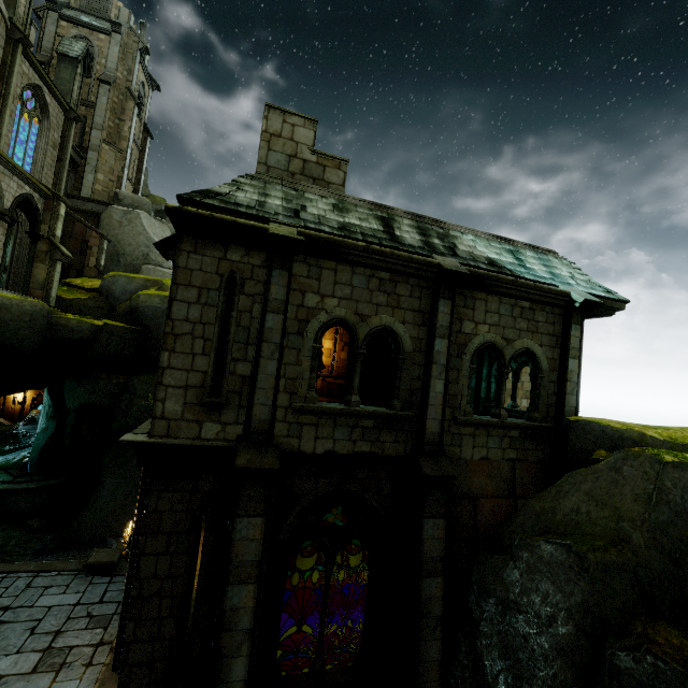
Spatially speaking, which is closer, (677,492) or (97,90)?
(677,492)

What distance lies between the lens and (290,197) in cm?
793

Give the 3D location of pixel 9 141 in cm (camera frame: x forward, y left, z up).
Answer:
(1828, 1780, 1077)

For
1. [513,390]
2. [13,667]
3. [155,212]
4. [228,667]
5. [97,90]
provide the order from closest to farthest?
[228,667], [13,667], [513,390], [97,90], [155,212]

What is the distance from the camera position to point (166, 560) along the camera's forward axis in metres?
6.50

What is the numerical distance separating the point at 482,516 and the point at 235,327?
22.5ft

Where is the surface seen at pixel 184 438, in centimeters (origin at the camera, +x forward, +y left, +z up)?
(639, 297, -175)

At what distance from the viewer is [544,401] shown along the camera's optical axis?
28.6 ft

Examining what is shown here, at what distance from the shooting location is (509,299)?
8.48 metres

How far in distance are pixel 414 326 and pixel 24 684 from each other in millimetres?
11107

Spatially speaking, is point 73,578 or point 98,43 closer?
point 73,578

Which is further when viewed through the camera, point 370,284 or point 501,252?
point 501,252

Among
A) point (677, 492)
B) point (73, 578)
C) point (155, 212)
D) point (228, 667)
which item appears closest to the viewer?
point (677, 492)

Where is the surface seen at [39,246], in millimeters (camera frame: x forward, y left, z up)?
(17172, 15213, 4856)

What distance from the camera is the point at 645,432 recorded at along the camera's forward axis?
7312 millimetres

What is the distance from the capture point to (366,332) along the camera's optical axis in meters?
7.35

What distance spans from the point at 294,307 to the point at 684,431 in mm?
8854

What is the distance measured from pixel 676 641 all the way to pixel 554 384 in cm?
529

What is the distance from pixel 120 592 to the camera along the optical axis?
10031mm

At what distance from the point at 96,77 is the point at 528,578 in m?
38.9

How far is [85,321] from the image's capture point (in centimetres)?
1547

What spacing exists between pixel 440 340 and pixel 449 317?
0.58 m

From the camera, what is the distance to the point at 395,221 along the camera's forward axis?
28.7 ft
